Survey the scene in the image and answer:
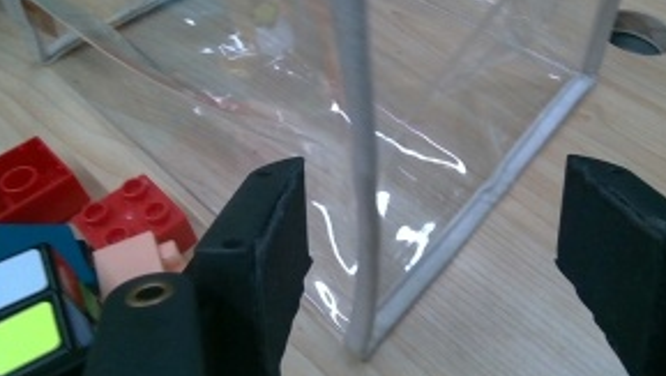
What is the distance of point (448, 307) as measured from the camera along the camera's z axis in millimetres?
194

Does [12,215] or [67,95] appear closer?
[12,215]

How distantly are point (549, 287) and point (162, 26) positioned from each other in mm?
263

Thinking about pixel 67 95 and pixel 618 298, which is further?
pixel 67 95

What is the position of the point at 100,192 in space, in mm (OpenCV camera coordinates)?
(-102, 2, 236)

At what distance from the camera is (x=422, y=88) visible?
270mm

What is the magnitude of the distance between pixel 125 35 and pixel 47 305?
212 millimetres

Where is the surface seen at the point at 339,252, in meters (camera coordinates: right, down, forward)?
(0.004, 0.026, 0.209)

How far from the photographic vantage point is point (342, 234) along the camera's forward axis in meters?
0.215

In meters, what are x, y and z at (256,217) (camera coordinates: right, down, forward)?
(-0.011, 0.005, 0.080)

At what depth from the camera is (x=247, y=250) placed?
0.072 metres

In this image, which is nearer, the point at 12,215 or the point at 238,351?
the point at 238,351

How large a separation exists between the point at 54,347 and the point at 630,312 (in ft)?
0.429

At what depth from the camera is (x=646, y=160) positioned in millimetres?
233

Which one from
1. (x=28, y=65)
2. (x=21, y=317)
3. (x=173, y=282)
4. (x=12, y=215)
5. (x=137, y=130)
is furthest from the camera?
(x=28, y=65)

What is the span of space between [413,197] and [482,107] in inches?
2.88

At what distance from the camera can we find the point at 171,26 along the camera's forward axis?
31.3 cm

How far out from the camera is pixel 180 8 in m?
0.326

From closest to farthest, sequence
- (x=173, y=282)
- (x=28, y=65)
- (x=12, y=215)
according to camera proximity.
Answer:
1. (x=173, y=282)
2. (x=12, y=215)
3. (x=28, y=65)

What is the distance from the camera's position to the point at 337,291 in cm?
20.0

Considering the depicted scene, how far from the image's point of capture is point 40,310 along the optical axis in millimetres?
141

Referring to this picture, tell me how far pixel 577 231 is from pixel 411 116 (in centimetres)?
17.3

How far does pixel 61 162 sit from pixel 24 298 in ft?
0.296
